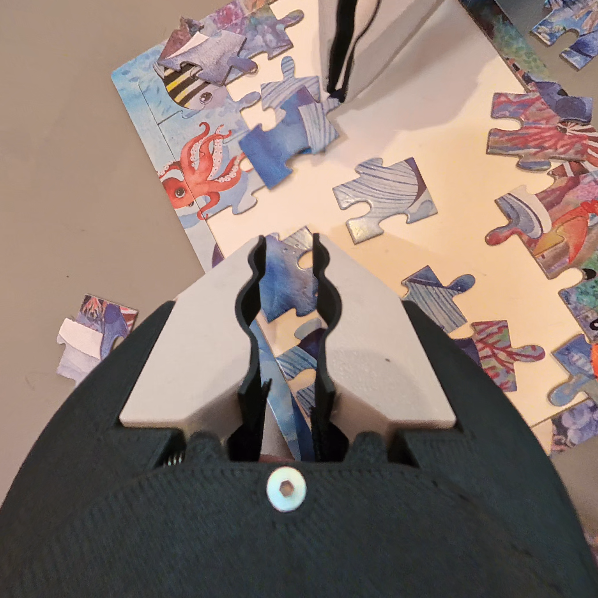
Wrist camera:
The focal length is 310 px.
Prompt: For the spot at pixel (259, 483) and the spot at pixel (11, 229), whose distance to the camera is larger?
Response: The spot at pixel (11, 229) is further away.

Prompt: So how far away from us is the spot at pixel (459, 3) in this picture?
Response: Roughly 0.167 m.

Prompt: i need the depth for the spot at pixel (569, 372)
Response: Depth: 0.158 m.

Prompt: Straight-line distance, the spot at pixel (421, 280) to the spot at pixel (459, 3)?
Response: Roughly 0.161 m in a straight line.

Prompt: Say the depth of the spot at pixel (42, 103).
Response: 0.185 m.

